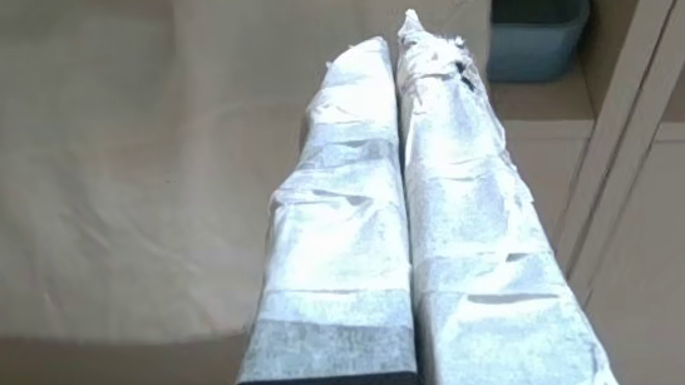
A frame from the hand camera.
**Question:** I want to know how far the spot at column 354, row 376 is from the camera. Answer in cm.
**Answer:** That's 7.9 cm.

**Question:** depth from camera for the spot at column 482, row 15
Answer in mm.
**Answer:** Somewhere near 379 mm.

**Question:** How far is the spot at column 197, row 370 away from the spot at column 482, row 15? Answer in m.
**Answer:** Somewhere around 0.427 m.

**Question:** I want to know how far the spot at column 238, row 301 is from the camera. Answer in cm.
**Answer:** It's roughly 46.7 cm from the lens.

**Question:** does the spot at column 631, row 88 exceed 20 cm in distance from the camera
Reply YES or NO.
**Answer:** YES

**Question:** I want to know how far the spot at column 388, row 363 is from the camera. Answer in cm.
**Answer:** Its depth is about 8.0 cm.

